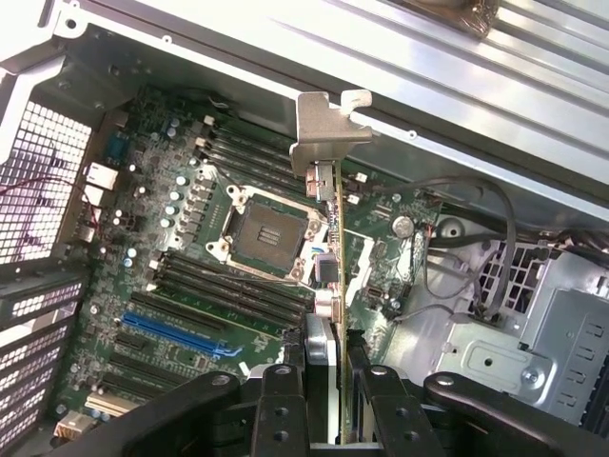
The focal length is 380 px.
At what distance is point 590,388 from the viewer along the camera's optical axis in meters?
0.282

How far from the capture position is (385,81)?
36.8cm

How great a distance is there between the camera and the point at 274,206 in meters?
0.345

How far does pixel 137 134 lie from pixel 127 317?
168mm

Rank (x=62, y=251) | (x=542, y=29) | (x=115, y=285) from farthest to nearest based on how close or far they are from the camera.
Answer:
(x=542, y=29)
(x=115, y=285)
(x=62, y=251)

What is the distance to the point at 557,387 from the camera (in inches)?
11.06

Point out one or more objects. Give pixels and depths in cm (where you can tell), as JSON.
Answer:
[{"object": "gpu", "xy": [334, 237]}, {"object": "motherboard", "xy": [238, 248], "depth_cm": 34.5}]

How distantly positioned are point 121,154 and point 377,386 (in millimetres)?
319

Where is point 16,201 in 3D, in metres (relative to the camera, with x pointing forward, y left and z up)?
(0.247, 0.191, 0.021)

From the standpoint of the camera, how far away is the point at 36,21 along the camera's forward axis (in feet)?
0.628

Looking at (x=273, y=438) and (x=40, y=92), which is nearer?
(x=273, y=438)

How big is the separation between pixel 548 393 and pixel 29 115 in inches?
16.11

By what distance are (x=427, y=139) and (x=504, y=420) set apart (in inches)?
5.94

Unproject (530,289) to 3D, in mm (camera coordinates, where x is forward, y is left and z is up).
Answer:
(289, -176, -44)

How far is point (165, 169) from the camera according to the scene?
0.342 metres

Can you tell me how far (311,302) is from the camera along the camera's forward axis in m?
0.347

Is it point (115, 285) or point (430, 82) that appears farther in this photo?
point (430, 82)

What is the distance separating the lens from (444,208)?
0.362m
